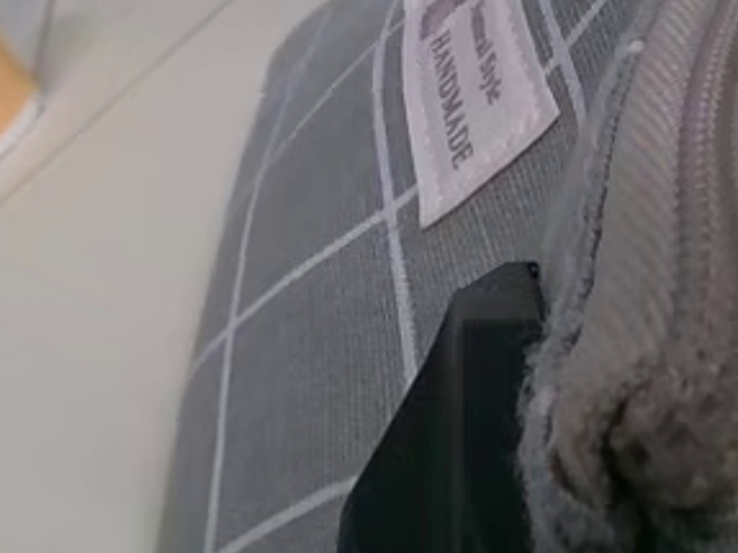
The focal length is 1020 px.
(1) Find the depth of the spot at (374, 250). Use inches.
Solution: ~5.6 inches
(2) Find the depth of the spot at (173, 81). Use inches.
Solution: ~12.5 inches
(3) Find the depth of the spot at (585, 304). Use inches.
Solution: ~2.6 inches
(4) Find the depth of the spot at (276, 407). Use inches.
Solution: ~5.6 inches
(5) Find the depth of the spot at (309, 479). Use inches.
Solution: ~5.0 inches
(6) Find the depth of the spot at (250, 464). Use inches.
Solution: ~5.5 inches
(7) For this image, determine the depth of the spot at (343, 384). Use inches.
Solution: ~5.2 inches
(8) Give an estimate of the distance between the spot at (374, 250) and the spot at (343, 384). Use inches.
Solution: ~0.8 inches
